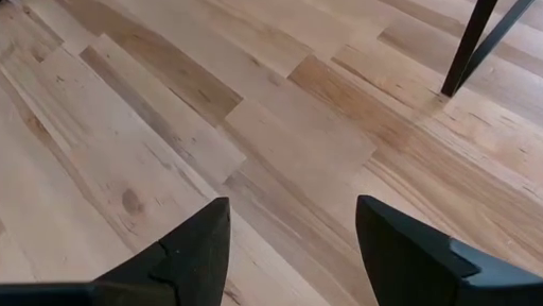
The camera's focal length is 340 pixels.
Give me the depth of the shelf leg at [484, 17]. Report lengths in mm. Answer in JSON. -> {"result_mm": 229}
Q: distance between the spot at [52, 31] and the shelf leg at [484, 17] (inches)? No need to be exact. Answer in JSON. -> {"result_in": 21}
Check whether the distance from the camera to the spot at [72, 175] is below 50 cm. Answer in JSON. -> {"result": true}
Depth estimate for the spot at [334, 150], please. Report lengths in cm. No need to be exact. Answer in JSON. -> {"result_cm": 32}
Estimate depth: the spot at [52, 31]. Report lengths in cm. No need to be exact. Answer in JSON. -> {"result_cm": 48}
